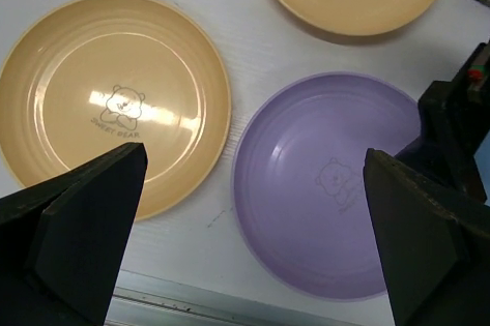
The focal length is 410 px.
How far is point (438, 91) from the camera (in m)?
0.233
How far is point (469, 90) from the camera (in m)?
0.236
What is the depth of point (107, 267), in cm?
11.9
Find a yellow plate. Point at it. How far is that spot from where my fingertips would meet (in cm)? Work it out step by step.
Where the fingertips would meet: pixel (251, 155), depth ≈ 14.9 cm
Yellow plate: pixel (115, 69), depth ≈ 36.8 cm
Forward = object depth − fingertip depth = 36.8 − 14.9 = 21.9 cm
Right of the fingertips ≈ -13.3 cm
Down from the fingertips ≈ -5.3 cm
Straight-line distance = √(forward² + right² + down²) = √(21.9² + (-13.3)² + (-5.3)²) = 26.2 cm
